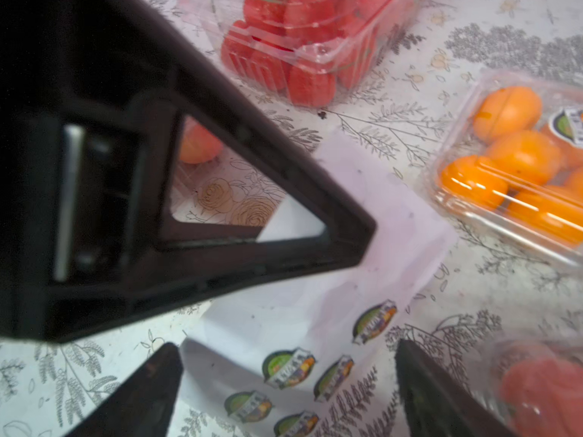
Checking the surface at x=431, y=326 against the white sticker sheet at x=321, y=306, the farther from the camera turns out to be the surface at x=431, y=326.
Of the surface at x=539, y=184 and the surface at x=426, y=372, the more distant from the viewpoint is the surface at x=539, y=184.
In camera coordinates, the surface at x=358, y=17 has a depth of 7 in.
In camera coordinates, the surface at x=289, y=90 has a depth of 8 in.
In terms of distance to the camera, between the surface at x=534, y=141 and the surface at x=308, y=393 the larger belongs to the surface at x=534, y=141.
